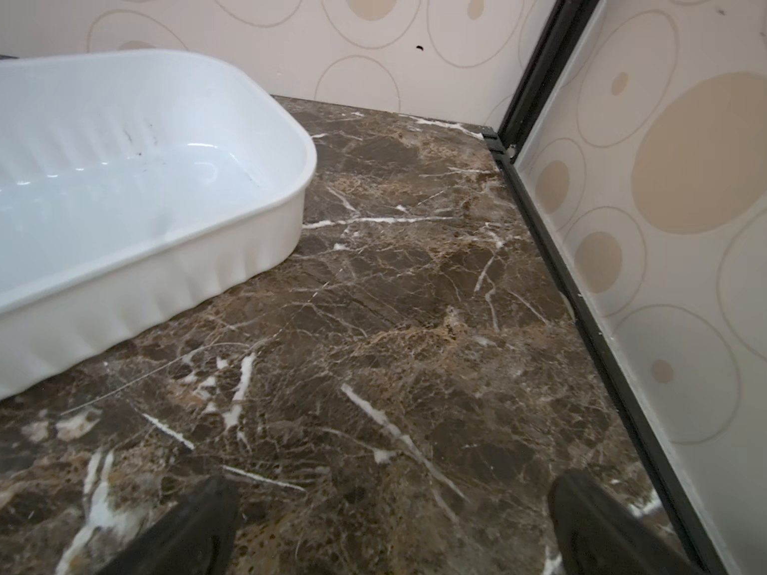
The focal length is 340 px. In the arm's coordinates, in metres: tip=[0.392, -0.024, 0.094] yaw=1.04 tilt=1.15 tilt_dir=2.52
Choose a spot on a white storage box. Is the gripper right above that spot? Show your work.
White storage box: pixel (124, 291)
Where the gripper would land: (358, 528)
Error right in the picture ≈ -0.119 m
Error up in the picture ≈ 0.076 m
Picture right, in the arm's axes = (cos(yaw), sin(yaw)) = (cos(1.04), sin(1.04)) = (0.506, 0.862)
Picture up, in the arm's axes = (-sin(yaw), cos(yaw)) = (-0.862, 0.506)
Move = error right · picture right + error up · picture up = -0.119 · (0.506, 0.862) + 0.076 · (-0.862, 0.506) = (-0.126, -0.064) m
Target = tip + move = (0.392, -0.024) + (-0.126, -0.064) = (0.266, -0.088) m
Length of the move = √((-0.126)² + (-0.064)²) = 0.141 m
Lined up (within 0.02 m)? 0.141 ≥ 0.02, so no
